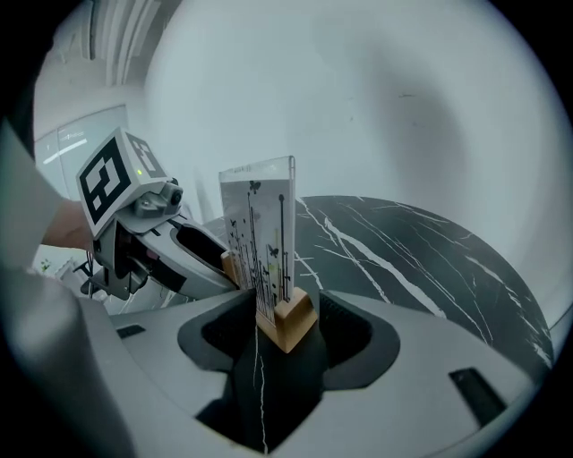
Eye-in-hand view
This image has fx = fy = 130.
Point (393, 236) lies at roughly 200 mm from the camera.
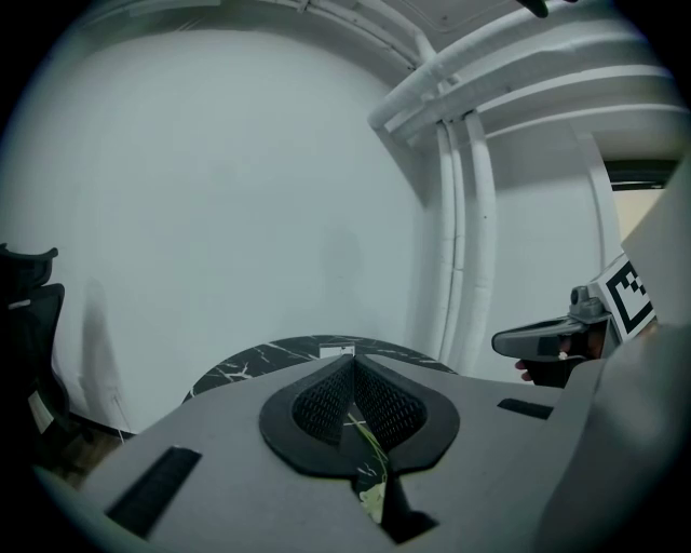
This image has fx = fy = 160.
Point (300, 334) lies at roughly 715 mm from the camera.
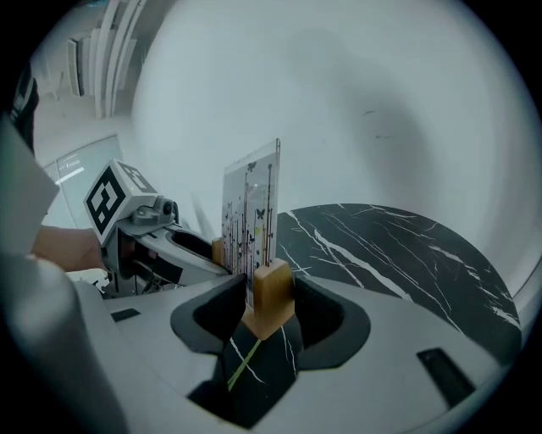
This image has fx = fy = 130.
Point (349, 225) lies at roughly 315 mm from the camera.
